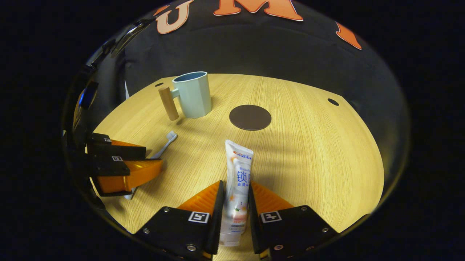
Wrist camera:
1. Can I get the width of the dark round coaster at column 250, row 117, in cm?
Around 8.9 centimetres, I'd say.
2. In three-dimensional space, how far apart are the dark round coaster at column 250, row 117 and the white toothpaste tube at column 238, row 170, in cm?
Looks like 14.3 centimetres.
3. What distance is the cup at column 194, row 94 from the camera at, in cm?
I'd estimate 19.9 centimetres.
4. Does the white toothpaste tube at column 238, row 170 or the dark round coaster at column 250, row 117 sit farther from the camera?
I'd go with the dark round coaster.
